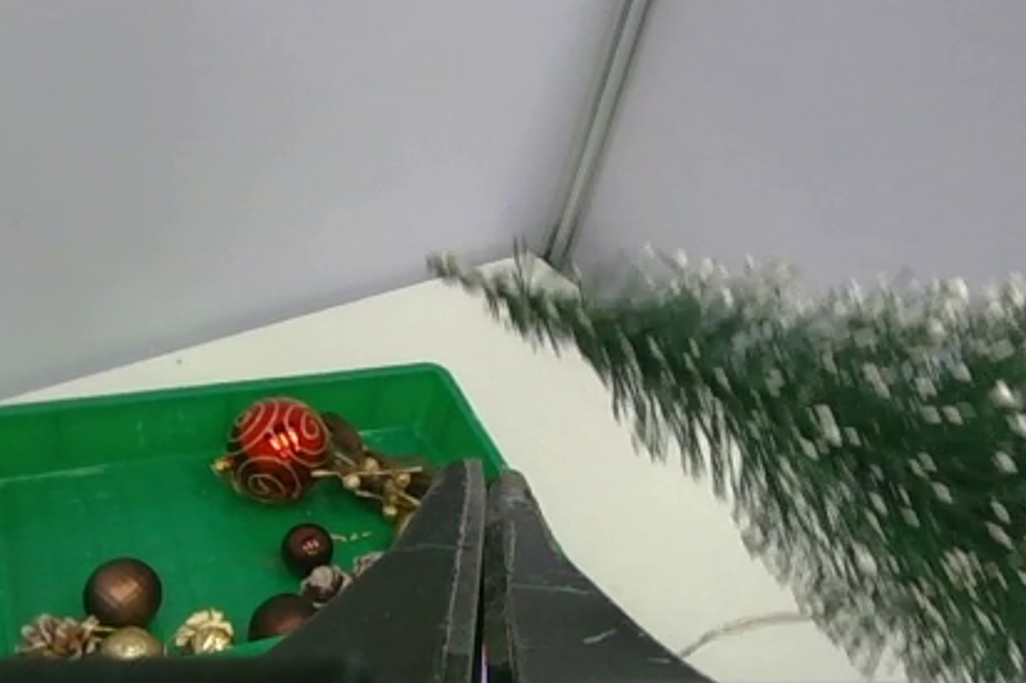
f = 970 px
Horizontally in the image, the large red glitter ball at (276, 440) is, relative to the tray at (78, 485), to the right.
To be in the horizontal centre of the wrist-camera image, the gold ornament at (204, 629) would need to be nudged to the right.
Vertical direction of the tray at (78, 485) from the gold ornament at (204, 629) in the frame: up
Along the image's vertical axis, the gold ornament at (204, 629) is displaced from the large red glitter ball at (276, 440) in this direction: down.
